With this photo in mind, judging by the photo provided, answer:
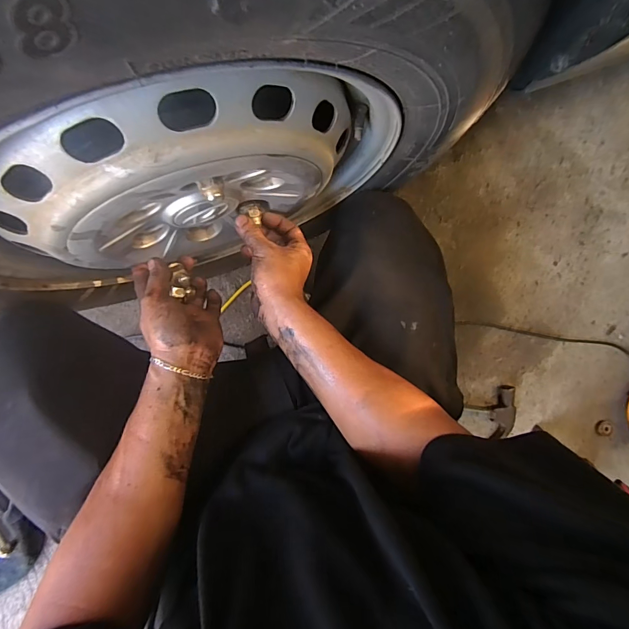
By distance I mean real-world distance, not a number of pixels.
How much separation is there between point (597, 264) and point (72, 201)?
99.8cm

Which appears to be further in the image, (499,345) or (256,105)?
(499,345)

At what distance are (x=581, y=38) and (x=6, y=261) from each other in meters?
0.617

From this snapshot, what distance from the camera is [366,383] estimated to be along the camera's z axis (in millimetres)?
375

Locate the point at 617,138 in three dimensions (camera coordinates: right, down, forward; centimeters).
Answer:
(71.4, -41.1, 84.6)

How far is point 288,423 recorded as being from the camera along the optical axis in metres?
0.415

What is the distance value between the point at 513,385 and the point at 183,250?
2.385 feet

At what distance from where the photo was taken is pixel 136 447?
0.344m

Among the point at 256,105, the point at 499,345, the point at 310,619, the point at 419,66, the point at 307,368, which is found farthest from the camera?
the point at 499,345

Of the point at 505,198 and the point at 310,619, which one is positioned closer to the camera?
the point at 310,619

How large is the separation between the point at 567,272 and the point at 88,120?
937 millimetres

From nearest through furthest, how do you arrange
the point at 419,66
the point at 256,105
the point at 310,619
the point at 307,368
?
the point at 310,619 < the point at 419,66 < the point at 256,105 < the point at 307,368

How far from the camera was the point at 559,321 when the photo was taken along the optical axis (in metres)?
0.830

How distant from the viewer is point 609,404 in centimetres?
83.8

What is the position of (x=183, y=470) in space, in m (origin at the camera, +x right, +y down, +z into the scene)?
(-0.123, 0.147, 0.357)

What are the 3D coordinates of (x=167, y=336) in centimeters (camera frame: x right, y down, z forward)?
(-14.0, 2.1, 36.4)

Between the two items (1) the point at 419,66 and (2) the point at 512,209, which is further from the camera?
(2) the point at 512,209

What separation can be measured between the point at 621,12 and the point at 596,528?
40.7 centimetres

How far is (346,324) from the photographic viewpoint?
450 mm

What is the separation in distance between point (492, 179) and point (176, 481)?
33.46 inches

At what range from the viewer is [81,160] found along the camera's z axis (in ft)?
0.823

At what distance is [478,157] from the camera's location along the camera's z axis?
0.825 metres

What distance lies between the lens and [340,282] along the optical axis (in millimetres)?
462
